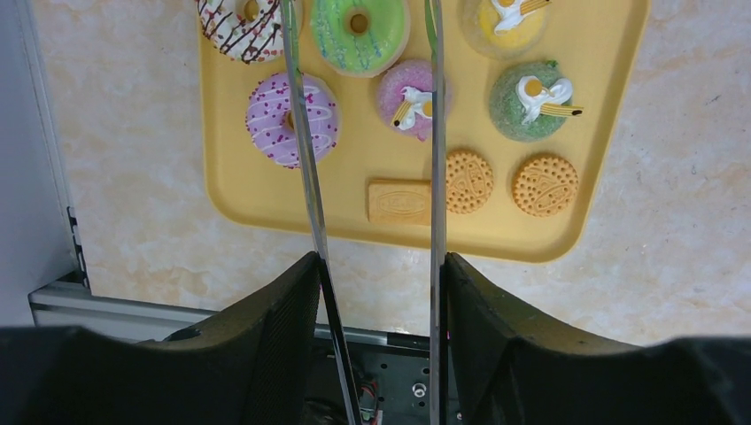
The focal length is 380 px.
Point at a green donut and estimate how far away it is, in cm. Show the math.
Pixel: (358, 27)
Edges: (313, 38), (407, 38)
Span in pixels = 407 - 313 = 94 px
True span ≈ 6.2 cm
Distance from the camera = focal length * true span / span in pixels = 380 * 6.2 / 94 = 25.1 cm
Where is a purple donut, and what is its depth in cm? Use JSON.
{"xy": [267, 121], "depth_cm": 27.1}
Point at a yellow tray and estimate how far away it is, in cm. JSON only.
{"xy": [595, 28], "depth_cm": 26.1}
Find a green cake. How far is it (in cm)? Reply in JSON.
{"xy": [507, 108], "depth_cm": 26.0}
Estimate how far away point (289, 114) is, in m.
0.29
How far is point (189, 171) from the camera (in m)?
0.33
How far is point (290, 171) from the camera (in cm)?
31.5
